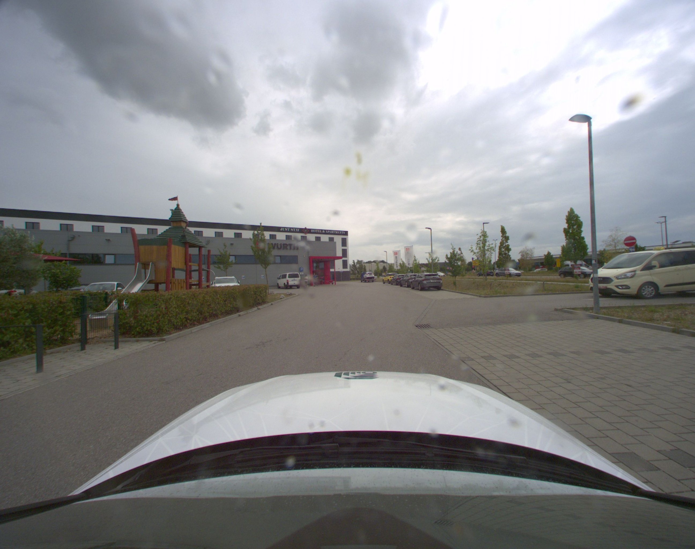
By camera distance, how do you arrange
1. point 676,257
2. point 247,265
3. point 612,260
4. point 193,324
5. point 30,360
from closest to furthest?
point 30,360 → point 193,324 → point 676,257 → point 612,260 → point 247,265

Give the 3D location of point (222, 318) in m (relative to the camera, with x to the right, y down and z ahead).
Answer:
(-4.64, 1.60, 9.28)

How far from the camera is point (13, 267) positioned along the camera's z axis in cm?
563

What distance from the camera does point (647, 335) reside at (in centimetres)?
545

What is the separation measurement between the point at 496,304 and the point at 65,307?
13.7 m

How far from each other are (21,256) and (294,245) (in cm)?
3258

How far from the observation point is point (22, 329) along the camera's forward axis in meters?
5.29

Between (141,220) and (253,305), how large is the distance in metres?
56.3

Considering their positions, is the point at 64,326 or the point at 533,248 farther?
the point at 533,248

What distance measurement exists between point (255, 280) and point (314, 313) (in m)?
27.3

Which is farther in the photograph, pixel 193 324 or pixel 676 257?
pixel 676 257

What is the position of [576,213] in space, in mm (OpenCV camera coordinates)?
(20652, -5390, 23967)

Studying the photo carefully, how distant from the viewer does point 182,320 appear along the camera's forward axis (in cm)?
749

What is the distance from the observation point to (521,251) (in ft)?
195

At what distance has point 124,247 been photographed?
28.3m

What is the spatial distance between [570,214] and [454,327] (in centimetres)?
2525

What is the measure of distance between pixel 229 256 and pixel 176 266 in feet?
63.9

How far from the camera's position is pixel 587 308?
860 centimetres

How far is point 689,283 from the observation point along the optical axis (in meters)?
10.3

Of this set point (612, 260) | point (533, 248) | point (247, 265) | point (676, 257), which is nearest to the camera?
point (676, 257)

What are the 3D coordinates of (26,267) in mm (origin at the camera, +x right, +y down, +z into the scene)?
(-7193, -123, 5738)

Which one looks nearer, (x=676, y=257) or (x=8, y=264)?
(x=8, y=264)

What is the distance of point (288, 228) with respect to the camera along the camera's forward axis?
67718mm
